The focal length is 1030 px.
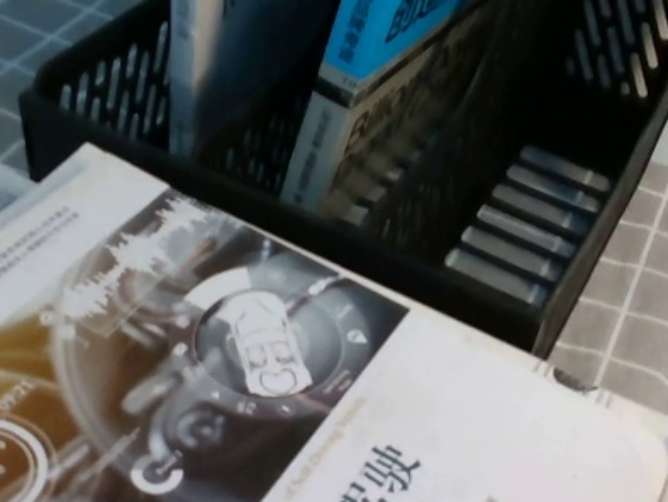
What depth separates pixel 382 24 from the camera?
43.6 centimetres

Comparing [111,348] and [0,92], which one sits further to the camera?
[0,92]

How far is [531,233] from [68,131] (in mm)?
258

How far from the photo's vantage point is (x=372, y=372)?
1.134 feet

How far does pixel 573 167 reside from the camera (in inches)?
24.46

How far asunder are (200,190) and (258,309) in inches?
3.24

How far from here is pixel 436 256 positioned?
0.529 metres

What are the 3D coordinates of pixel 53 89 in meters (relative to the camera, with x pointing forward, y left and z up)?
(0.471, 0.124, 0.071)

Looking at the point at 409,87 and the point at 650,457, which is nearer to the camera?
the point at 650,457

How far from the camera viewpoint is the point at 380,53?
44.9 cm

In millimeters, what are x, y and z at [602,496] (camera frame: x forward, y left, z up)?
(319, -85, -78)

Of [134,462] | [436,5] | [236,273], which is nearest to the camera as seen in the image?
[134,462]

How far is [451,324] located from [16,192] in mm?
213

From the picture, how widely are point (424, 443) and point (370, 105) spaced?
0.197 meters

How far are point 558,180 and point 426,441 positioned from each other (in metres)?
0.318

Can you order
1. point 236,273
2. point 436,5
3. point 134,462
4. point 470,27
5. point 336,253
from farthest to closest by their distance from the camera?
point 470,27
point 436,5
point 336,253
point 236,273
point 134,462

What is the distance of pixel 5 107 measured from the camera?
57.7cm

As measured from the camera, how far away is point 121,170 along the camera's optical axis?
0.402 meters

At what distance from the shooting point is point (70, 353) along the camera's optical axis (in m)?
0.336

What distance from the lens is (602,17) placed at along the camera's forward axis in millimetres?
574

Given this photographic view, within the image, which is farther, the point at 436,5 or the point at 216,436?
the point at 436,5

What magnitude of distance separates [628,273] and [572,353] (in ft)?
0.247

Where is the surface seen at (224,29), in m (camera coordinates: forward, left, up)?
(0.466, 0.048, 0.098)
